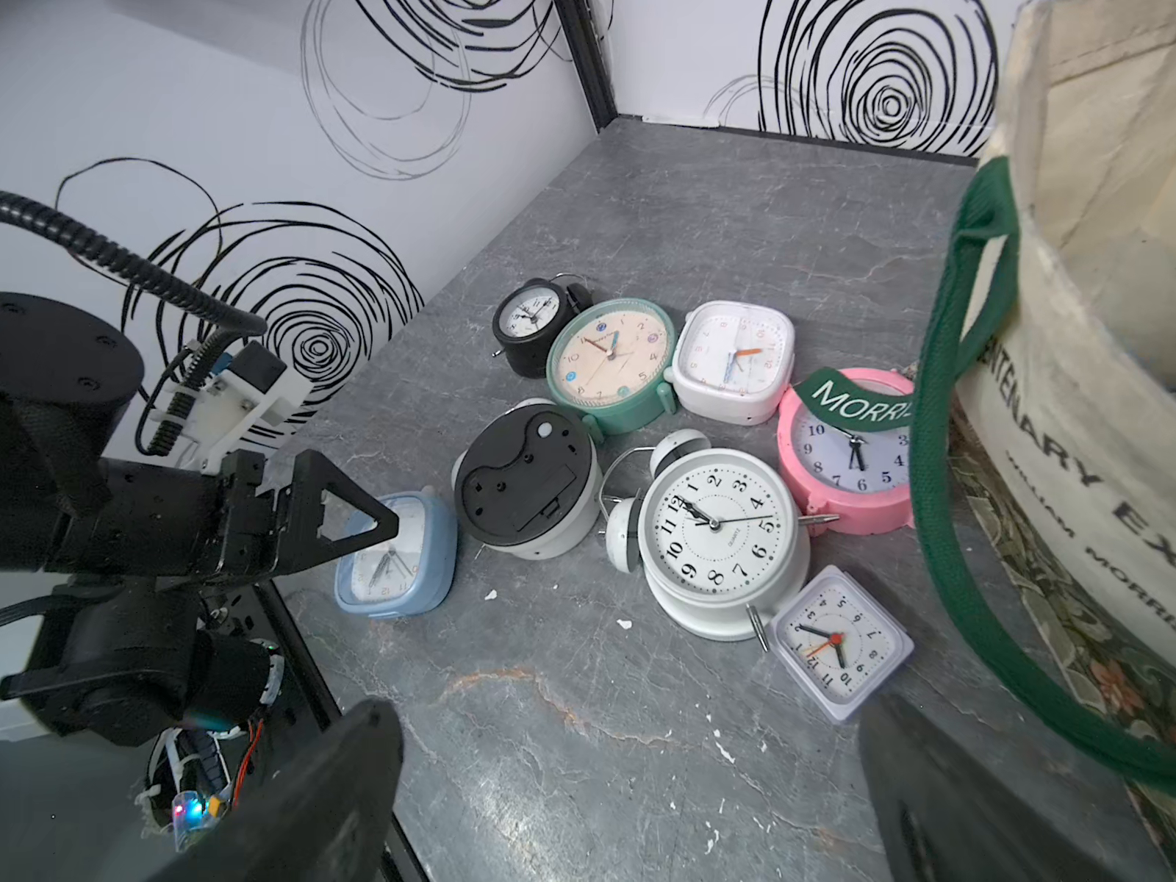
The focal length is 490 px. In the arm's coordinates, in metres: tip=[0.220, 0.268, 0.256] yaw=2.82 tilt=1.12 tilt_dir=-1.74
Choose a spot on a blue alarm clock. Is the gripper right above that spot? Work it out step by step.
Blue alarm clock: pixel (396, 577)
Going straight down, the gripper lands at: (757, 792)
Offset right in the picture ≈ -0.258 m
Offset up in the picture ≈ 0.131 m
Picture right, in the arm's axes = (cos(yaw), sin(yaw)) = (cos(2.82), sin(2.82)) = (-0.949, 0.316)
Picture up, in the arm's axes = (-sin(yaw), cos(yaw)) = (-0.316, -0.949)
Move = offset right × picture right + offset up × picture up = -0.258 × (-0.949, 0.316) + 0.131 × (-0.316, -0.949) = (0.203, -0.206) m
New position = tip + move = (0.220, 0.268) + (0.203, -0.206) = (0.423, 0.062) m
Distance to move = √(0.203² + (-0.206)²) = 0.289 m
Lined up (within 0.02 m)? 0.289 ≥ 0.02, so no
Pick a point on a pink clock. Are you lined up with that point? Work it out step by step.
Pink clock: pixel (842, 470)
Going straight down, the gripper lands at: (757, 792)
Offset right in the picture ≈ 0.084 m
Offset up in the picture ≈ 0.169 m
Picture right, in the arm's axes = (cos(yaw), sin(yaw)) = (cos(2.82), sin(2.82)) = (-0.949, 0.316)
Picture up, in the arm's axes = (-sin(yaw), cos(yaw)) = (-0.316, -0.949)
Move = offset right × picture right + offset up × picture up = 0.084 × (-0.949, 0.316) + 0.169 × (-0.316, -0.949) = (-0.133, -0.134) m
New position = tip + move = (0.220, 0.268) + (-0.133, -0.134) = (0.087, 0.134) m
Distance to move = √((-0.133)² + (-0.134)²) = 0.189 m
Lined up (within 0.02 m)? 0.189 ≥ 0.02, so no
